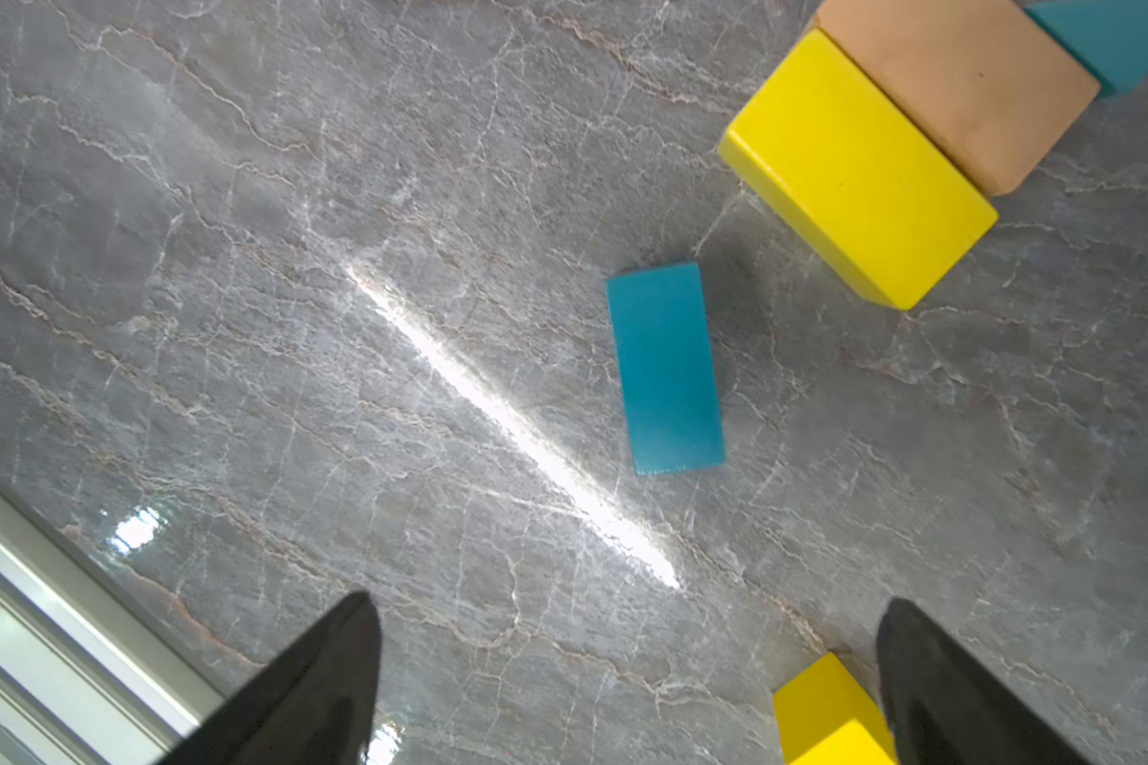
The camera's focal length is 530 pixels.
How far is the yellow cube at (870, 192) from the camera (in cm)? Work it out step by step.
Actual size ≈ 5.9 cm
Endpoints: (763, 85), (947, 270)
Size in the image = √((947 − 763)² + (270 − 85)²) = 261 px
Depth = focal length × actual size ÷ size in the image = 530 × 5.9 ÷ 261 = 12.0 cm
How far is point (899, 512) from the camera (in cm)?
16.5
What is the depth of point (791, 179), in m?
0.126
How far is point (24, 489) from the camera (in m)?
0.188
